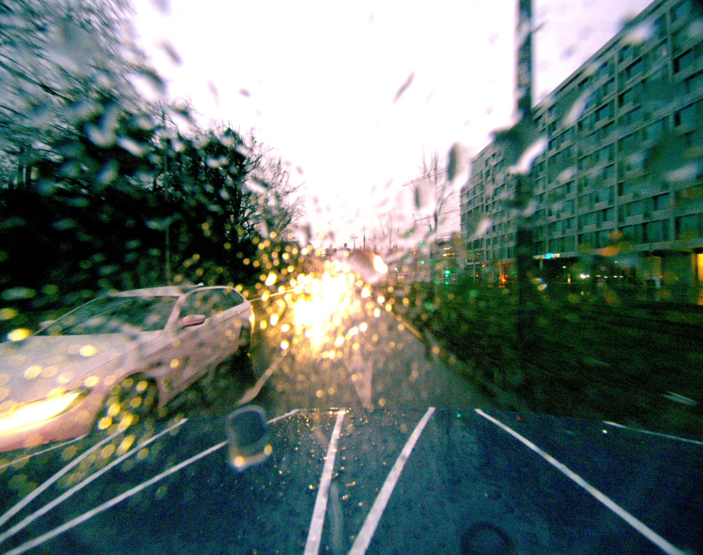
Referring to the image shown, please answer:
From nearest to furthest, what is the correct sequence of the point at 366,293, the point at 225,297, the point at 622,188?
the point at 225,297
the point at 366,293
the point at 622,188

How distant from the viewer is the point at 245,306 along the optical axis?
607cm

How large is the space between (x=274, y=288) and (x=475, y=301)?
1896cm

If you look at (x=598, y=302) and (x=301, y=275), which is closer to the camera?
(x=598, y=302)

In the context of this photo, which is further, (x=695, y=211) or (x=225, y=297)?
(x=695, y=211)

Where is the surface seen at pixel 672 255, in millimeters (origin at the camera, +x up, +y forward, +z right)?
(2524, 31358, 36526)

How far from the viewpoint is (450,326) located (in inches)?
312

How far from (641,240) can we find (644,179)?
23.5 ft

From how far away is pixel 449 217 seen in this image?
33.5 feet

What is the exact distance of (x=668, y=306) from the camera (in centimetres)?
1264

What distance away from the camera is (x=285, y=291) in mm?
26983

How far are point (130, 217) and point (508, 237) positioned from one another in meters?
64.2

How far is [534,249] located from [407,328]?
177 feet

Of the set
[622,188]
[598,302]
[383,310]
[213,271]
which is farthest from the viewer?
[622,188]

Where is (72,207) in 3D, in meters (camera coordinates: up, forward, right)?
(2.37, 8.67, -9.55)

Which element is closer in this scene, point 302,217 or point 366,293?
point 366,293

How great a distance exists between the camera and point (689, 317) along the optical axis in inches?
354

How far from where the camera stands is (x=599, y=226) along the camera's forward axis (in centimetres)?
3763

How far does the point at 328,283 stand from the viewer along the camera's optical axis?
32.5 metres

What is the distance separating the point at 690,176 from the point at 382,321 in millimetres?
39826

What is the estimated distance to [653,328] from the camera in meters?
7.19

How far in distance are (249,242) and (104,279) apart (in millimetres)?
15583

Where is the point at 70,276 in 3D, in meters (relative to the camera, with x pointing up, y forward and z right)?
(0.04, 8.29, -9.19)
